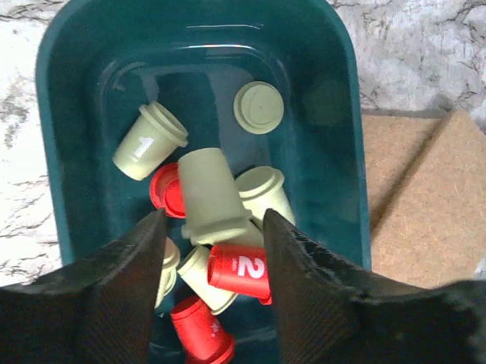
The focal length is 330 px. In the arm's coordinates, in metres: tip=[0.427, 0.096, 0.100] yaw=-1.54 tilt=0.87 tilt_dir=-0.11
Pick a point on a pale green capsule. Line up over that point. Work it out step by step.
Pale green capsule: pixel (211, 196)
Going straight down, the gripper lands at: (206, 219)
Error right in the picture ≈ 0.001 m
Error up in the picture ≈ 0.010 m
Picture right, in the arm's axes = (cos(yaw), sin(yaw)) = (cos(-1.54), sin(-1.54)) = (0.031, -1.000)
Picture up, in the arm's axes = (-sin(yaw), cos(yaw)) = (1.000, 0.031)
Move = error right × picture right + error up × picture up = 0.001 × (0.031, -1.000) + 0.010 × (1.000, 0.031) = (0.010, -0.001) m
Goal = tip + move = (0.427, 0.096) + (0.010, -0.001) = (0.437, 0.095) m
Length of the move = √(0.010² + (-0.001)²) = 0.010 m
Lined up to begin with (within 0.02 m)? 0.010 < 0.02, so yes
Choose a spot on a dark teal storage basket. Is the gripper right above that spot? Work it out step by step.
Dark teal storage basket: pixel (76, 95)
Going straight down, the gripper lands at: (206, 219)
Error right in the picture ≈ -0.069 m
Error up in the picture ≈ 0.066 m
Picture right, in the arm's axes = (cos(yaw), sin(yaw)) = (cos(-1.54), sin(-1.54)) = (0.031, -1.000)
Picture up, in the arm's axes = (-sin(yaw), cos(yaw)) = (1.000, 0.031)
Move = error right × picture right + error up × picture up = -0.069 × (0.031, -1.000) + 0.066 × (1.000, 0.031) = (0.064, 0.071) m
Goal = tip + move = (0.427, 0.096) + (0.064, 0.071) = (0.491, 0.167) m
Length of the move = √(0.064² + 0.071²) = 0.096 m
Lined up (within 0.02 m)? 0.096 ≥ 0.02, so no
